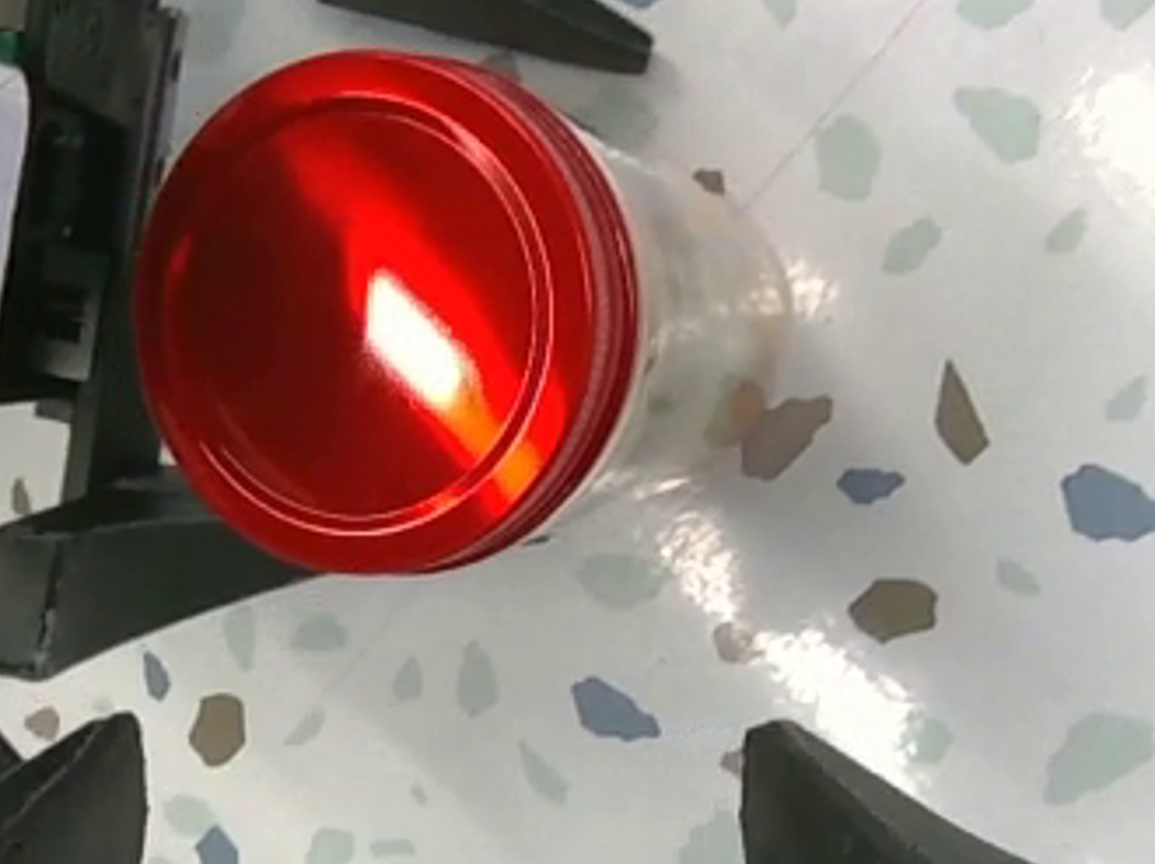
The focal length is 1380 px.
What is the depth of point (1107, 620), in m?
0.247
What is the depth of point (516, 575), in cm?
29.1
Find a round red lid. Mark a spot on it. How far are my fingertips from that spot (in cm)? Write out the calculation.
Where the fingertips would meet: at (438, 750), depth ≈ 14.9 cm
Round red lid: at (390, 302), depth ≈ 16.3 cm
Ahead = object depth - fingertip depth = 16.3 - 14.9 = 1.4 cm
Right of the fingertips ≈ -0.6 cm
Down from the fingertips ≈ -5.1 cm
Distance = √(ahead² + right² + down²) = √(1.4² + (-0.6)² + (-5.1)²) = 5.3 cm
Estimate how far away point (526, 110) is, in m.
0.158
